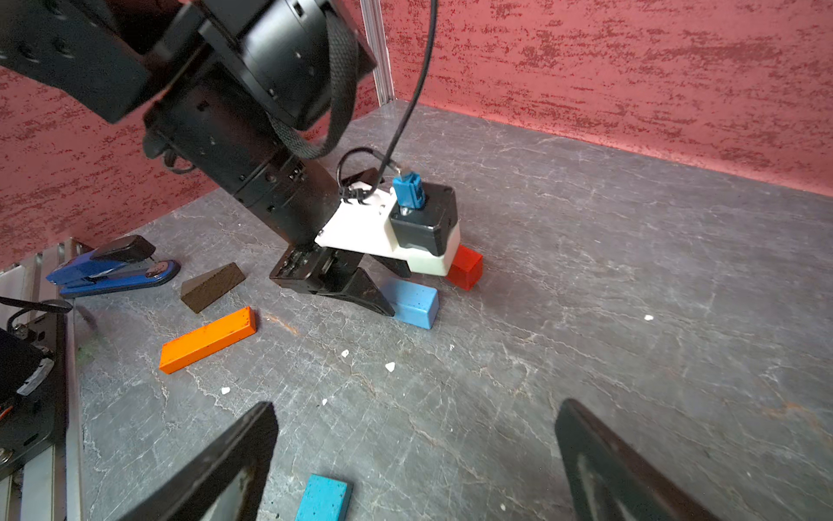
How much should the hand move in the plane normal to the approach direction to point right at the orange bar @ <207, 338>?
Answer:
left: 21.5cm, down: 12.1cm
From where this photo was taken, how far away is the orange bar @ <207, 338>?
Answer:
about 30.4cm
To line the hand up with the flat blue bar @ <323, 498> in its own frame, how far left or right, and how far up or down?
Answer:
left: 6.1cm, down: 13.9cm
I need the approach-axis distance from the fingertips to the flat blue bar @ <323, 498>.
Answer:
about 4.5cm
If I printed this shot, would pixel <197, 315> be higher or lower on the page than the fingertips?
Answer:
higher
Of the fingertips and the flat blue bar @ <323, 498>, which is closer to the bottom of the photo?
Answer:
the flat blue bar @ <323, 498>
